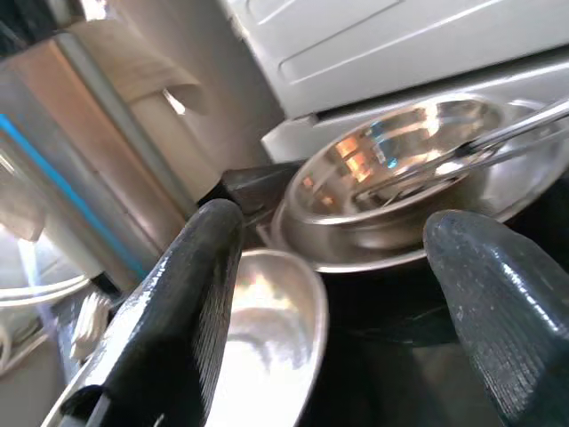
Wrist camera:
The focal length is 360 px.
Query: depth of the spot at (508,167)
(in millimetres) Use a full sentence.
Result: The spot at (508,167) appears at a camera distance of 195 mm.
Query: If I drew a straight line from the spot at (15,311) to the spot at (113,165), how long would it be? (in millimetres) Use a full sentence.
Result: Going straight from the spot at (15,311) to the spot at (113,165) covers 264 mm.
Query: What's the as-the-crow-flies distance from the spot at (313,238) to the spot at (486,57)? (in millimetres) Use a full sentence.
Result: The segment joining the spot at (313,238) and the spot at (486,57) has a length of 212 mm.
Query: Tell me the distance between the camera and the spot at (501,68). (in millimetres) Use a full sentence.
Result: The depth of the spot at (501,68) is 300 mm.
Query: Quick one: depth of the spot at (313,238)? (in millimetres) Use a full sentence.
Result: The spot at (313,238) sits 250 mm from the camera.
